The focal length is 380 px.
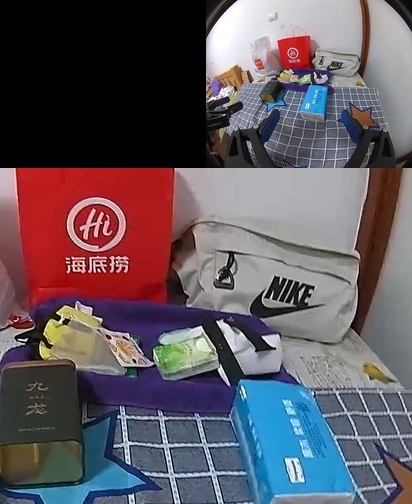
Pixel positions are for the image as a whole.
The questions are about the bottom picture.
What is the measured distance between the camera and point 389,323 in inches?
32.02

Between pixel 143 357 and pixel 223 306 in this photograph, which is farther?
pixel 223 306

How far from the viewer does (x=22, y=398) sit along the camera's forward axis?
12.31 inches

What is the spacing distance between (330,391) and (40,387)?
15.23 inches

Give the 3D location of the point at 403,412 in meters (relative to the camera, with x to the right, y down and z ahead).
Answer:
(0.314, 0.095, 0.520)

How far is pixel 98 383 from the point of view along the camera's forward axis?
0.400m

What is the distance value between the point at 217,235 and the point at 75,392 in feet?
1.264

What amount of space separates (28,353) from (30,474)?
173 mm

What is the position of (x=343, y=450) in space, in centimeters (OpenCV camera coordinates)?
(17.6, 12.9, 42.8)

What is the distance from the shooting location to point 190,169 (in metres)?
0.657

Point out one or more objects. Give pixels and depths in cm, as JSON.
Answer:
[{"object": "red paper bag", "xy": [94, 221], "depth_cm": 52.6}, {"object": "blue tissue pack", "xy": [290, 450], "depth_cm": 32.8}, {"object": "grey Nike bag", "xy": [270, 281], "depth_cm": 61.9}, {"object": "purple towel", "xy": [166, 391], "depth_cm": 41.6}, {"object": "dark green tin", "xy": [38, 421], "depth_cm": 29.3}]

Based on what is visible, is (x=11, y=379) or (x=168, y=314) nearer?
(x=11, y=379)

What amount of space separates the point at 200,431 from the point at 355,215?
684mm

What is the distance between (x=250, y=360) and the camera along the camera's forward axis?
48.3 cm

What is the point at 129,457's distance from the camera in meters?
0.355

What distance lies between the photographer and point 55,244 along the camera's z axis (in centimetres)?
52.8

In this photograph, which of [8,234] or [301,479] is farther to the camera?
[8,234]

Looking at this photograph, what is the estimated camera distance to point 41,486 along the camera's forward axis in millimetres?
301
